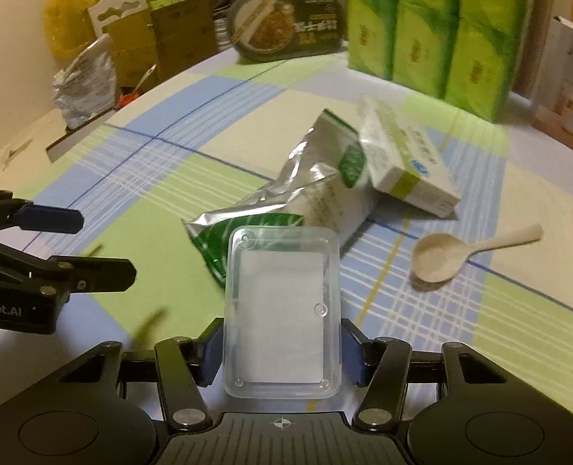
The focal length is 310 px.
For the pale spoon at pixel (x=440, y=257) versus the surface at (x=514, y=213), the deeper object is the surface at (x=514, y=213).
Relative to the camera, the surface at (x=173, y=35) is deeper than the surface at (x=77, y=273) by 805 millimetres.
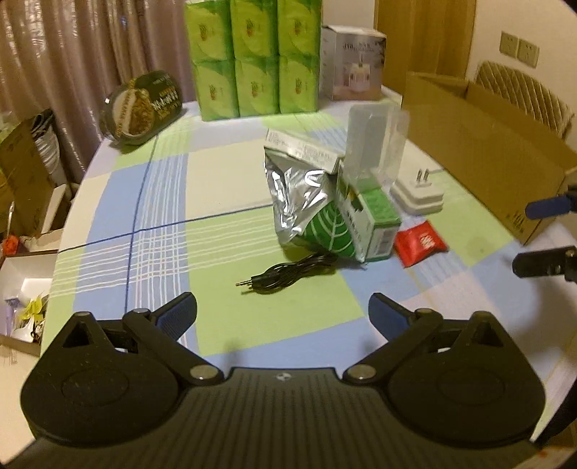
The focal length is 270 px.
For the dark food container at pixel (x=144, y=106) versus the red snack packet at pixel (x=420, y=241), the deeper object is the dark food container.
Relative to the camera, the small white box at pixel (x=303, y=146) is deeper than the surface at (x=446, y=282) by 101 millimetres.
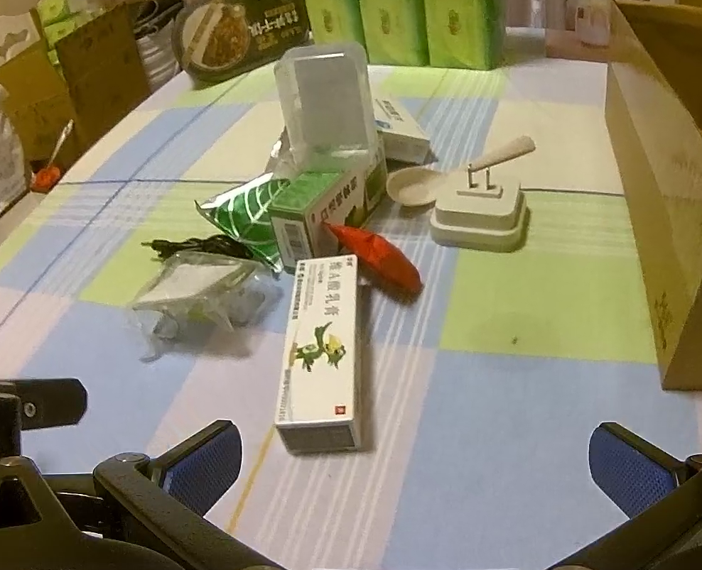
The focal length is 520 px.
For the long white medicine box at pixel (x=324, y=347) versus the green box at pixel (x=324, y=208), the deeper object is the green box.
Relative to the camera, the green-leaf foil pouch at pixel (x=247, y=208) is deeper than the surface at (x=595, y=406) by 132 millimetres.
